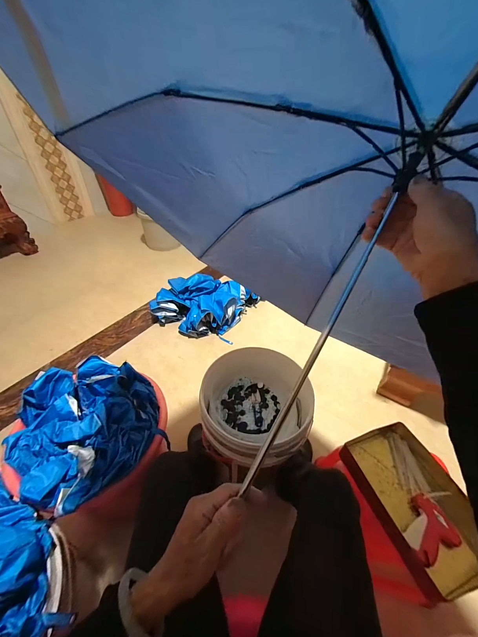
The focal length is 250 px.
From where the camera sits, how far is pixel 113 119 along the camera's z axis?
14.99 inches

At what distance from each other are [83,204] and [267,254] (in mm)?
2405

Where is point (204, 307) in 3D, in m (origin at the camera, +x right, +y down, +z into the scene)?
(-0.176, -0.057, 1.287)

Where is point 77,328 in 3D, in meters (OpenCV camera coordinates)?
(-1.106, 0.066, 1.721)

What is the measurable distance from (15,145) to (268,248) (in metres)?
2.16

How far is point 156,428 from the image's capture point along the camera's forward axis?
2.106 ft

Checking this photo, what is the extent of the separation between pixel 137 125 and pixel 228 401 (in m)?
0.68

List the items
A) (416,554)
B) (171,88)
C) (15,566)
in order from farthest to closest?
1. (416,554)
2. (15,566)
3. (171,88)

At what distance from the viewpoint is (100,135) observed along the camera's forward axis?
0.39 m

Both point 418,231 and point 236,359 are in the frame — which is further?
point 236,359

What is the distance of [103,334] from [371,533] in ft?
4.43

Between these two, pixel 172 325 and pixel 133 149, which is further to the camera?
pixel 172 325

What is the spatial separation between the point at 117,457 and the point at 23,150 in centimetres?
229.2

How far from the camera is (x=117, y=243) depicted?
1.99m

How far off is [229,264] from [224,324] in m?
0.73

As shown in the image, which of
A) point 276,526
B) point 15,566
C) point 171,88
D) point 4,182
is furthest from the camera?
point 4,182

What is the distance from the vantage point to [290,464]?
0.86 m

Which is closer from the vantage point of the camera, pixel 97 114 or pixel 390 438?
pixel 97 114

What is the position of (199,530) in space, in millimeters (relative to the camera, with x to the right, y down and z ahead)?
(-42, 224, 264)

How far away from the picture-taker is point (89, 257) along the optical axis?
1786mm

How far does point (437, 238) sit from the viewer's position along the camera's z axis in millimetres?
249

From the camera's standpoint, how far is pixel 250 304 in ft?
5.08

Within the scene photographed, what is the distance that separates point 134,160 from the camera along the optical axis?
1.425ft
